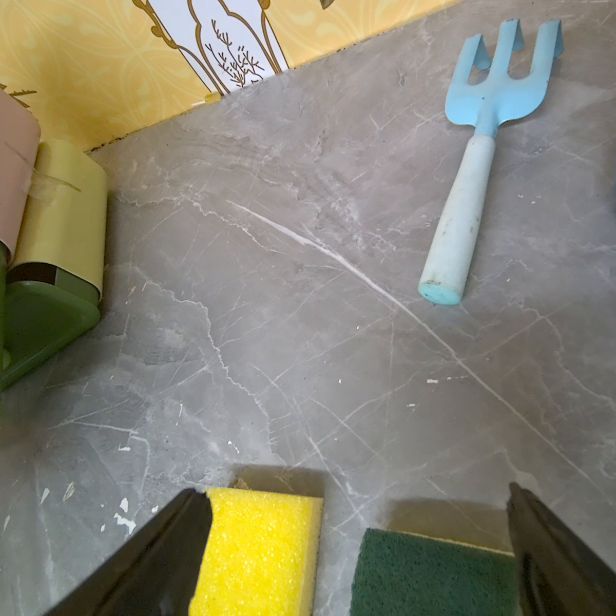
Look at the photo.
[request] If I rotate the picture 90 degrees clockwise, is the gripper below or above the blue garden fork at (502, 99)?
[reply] Above
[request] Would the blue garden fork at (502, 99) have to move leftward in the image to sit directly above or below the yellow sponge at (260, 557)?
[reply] Yes
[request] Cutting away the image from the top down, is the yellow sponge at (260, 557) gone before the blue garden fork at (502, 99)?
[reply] No
